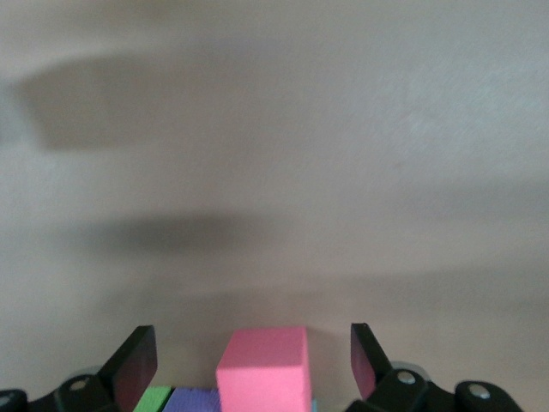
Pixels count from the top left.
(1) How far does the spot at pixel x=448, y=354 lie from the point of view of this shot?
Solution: I'd estimate 26.6 cm.
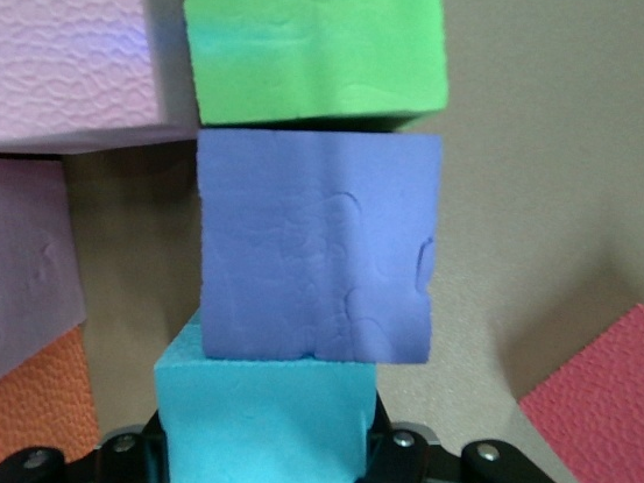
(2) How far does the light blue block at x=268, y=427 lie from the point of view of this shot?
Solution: I'd estimate 11.9 cm.
